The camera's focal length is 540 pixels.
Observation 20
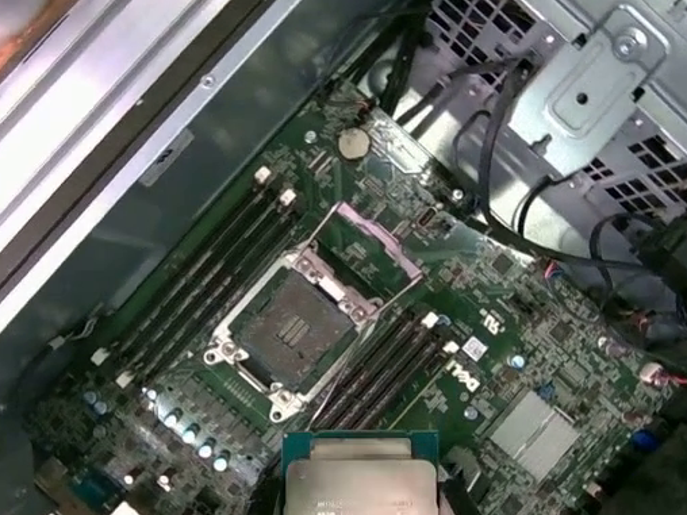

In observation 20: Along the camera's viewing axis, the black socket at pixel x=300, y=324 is 33.7 centimeters out.
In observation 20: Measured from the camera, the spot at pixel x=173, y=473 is 32.6 centimeters away.
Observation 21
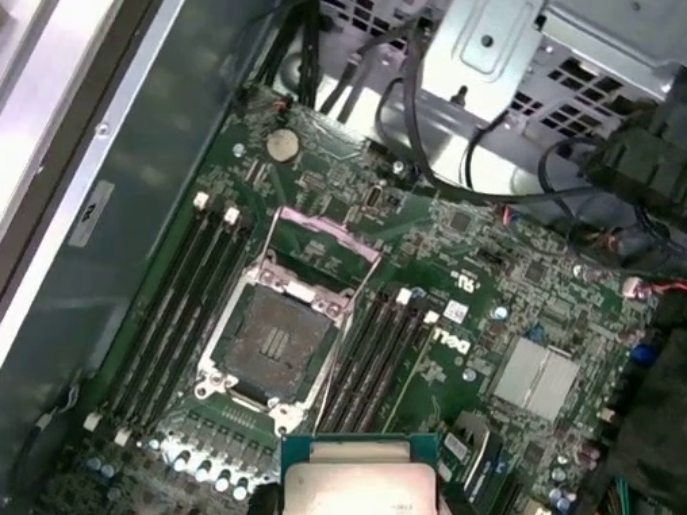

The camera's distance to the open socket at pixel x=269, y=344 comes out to 33.2 centimeters.
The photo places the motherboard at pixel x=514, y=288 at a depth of 34.9 centimeters.
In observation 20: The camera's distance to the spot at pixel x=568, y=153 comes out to 27.2 centimeters.
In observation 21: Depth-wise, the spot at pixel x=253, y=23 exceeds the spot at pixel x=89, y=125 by 12.5 centimeters.
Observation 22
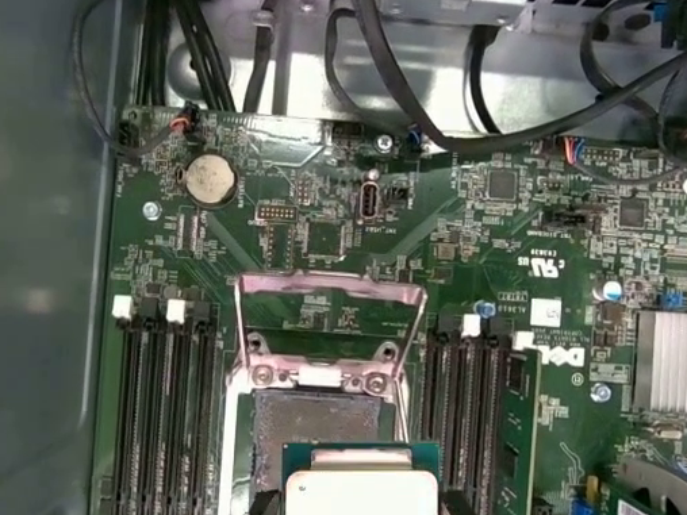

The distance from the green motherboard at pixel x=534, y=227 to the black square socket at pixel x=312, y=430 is 12.8 centimeters.
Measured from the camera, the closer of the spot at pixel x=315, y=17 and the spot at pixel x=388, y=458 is the spot at pixel x=388, y=458.
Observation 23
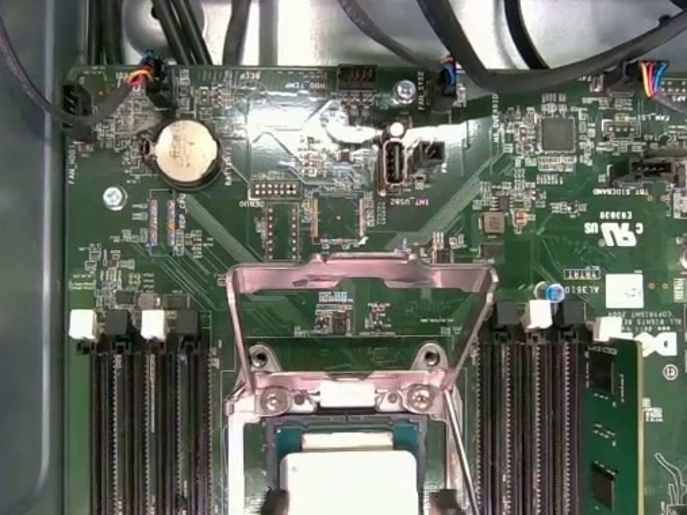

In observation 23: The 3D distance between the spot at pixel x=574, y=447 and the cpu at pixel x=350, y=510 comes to 7.5 centimeters.
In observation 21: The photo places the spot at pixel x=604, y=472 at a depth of 32.7 centimeters.
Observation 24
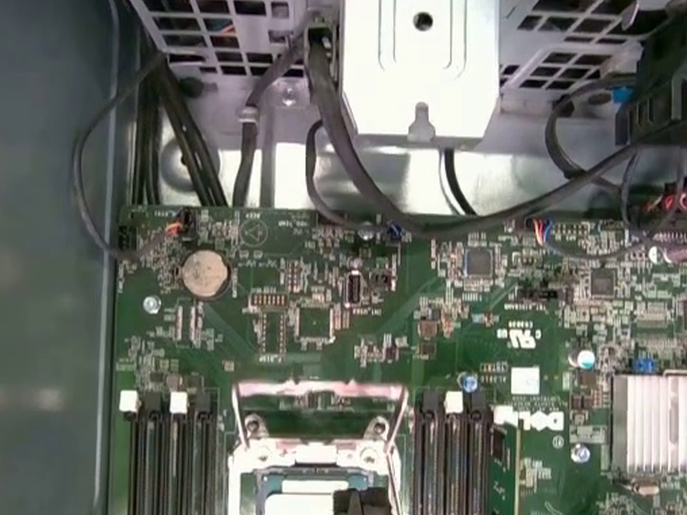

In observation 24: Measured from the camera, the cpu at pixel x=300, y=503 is 22.5 centimeters away.
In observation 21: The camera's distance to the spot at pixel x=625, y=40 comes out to 27.6 centimeters.
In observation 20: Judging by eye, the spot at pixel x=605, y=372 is 35.0 centimeters from the camera.
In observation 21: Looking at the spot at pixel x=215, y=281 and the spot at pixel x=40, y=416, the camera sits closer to the spot at pixel x=40, y=416.
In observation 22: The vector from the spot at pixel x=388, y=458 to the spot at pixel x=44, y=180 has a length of 13.9 centimeters.
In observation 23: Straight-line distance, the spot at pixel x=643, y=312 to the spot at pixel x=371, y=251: 9.6 centimeters.
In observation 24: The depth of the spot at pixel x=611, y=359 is 24.8 centimeters.
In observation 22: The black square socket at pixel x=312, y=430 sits 21.4 centimeters from the camera.
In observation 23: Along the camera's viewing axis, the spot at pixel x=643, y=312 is 18.3 centimeters out.
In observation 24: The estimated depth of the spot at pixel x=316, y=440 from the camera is 23.2 centimeters.
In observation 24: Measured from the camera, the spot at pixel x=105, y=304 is 23.0 centimeters away.
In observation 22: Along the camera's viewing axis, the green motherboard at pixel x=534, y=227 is 23.4 centimeters out.
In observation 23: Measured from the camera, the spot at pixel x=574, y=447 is 17.3 centimeters away.
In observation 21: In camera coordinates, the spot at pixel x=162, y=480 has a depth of 32.4 centimeters.
